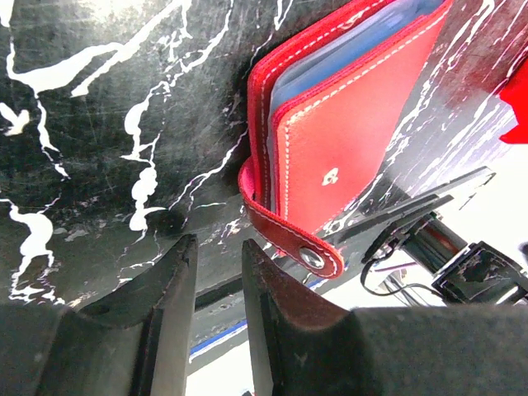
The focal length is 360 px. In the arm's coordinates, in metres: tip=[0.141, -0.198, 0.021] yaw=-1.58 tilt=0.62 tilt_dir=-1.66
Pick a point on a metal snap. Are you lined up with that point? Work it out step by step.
Metal snap: at (313, 260)
Going straight down, the gripper lands at: (205, 227)
Gap right in the picture: about 0.017 m
Gap up in the picture: about 0.020 m (measured parallel to the ground, though from here the point appears below the landing spot)
Picture right, in the arm's axes = (cos(yaw), sin(yaw)) = (cos(-1.58), sin(-1.58)) = (-0.009, -1.000)
Picture up, in the arm's axes = (-sin(yaw), cos(yaw)) = (1.000, -0.009)
Move = gap right * picture right + gap up * picture up = 0.017 * (-0.009, -1.000) + 0.020 * (1.000, -0.009) = (0.020, -0.017) m
Target = tip + move = (0.141, -0.198) + (0.020, -0.017) = (0.161, -0.215) m
Length of the move = sqrt(0.020^2 + (-0.017)^2) = 0.026 m
Lined up (within 0.02 m)? 0.026 >= 0.02, so no
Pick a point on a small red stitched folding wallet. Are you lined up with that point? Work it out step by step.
Small red stitched folding wallet: at (323, 115)
Going straight down, the gripper lands at: (205, 227)
Gap right in the picture: about 0.029 m
Gap up in the picture: about 0.062 m
Picture right, in the arm's axes = (cos(yaw), sin(yaw)) = (cos(-1.58), sin(-1.58)) = (-0.009, -1.000)
Picture up, in the arm's axes = (-sin(yaw), cos(yaw)) = (1.000, -0.009)
Move = gap right * picture right + gap up * picture up = 0.029 * (-0.009, -1.000) + 0.062 * (1.000, -0.009) = (0.062, -0.030) m
Target = tip + move = (0.141, -0.198) + (0.062, -0.030) = (0.203, -0.228) m
Length of the move = sqrt(0.062^2 + (-0.030)^2) = 0.069 m
Lined up (within 0.02 m)? 0.069 >= 0.02, so no
